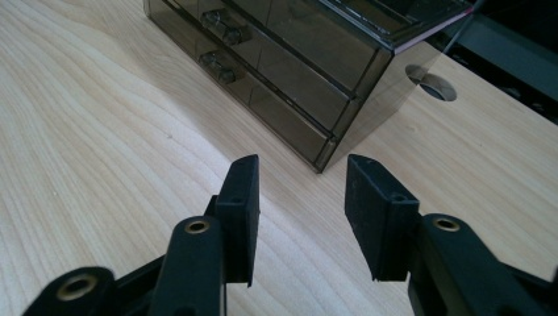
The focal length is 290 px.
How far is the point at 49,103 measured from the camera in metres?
0.197

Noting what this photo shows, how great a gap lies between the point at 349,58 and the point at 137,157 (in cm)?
14.5

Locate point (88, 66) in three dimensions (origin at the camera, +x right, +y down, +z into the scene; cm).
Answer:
(-15.0, -7.2, 22.5)

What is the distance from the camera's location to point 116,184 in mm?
173

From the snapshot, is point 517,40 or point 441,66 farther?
point 517,40

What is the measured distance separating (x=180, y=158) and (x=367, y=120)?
13.3 centimetres

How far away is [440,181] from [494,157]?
84 millimetres

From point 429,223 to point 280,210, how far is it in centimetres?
12.8

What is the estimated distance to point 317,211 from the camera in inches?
7.69

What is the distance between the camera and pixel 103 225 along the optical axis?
0.158m

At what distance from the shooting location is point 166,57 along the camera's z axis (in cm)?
25.3

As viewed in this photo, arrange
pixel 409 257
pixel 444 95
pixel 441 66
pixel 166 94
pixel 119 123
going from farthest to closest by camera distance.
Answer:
pixel 441 66 → pixel 444 95 → pixel 166 94 → pixel 119 123 → pixel 409 257

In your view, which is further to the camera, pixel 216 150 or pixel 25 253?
pixel 216 150

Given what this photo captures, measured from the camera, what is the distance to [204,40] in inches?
9.16

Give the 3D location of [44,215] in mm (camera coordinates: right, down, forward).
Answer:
(-127, 31, 154)

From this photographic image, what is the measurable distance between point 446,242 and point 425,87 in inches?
12.43

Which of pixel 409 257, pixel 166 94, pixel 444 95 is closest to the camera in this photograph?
pixel 409 257

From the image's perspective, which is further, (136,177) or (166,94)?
(166,94)

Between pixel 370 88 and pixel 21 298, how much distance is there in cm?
19.8

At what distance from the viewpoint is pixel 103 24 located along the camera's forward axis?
260mm

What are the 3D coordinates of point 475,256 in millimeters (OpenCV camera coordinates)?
(39, 20, 57)

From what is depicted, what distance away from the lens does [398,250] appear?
0.074m

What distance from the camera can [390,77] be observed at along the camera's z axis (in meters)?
0.162
